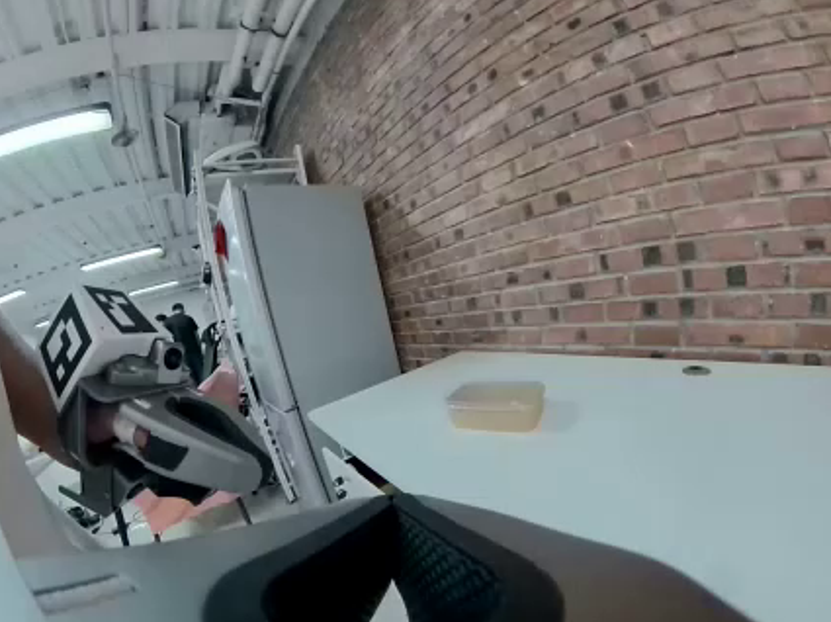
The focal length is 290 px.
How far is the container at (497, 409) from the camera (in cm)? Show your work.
True size ≈ 15.4 cm
Edge pixels: (448, 407), (542, 407)
Apparent size = 542 − 448 = 94 px
Depth = focal length × true size ÷ apparent size = 290 × 15.4 ÷ 94 = 47.5 cm
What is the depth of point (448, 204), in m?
0.92
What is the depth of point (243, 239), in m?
0.91
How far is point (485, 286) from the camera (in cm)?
91.1
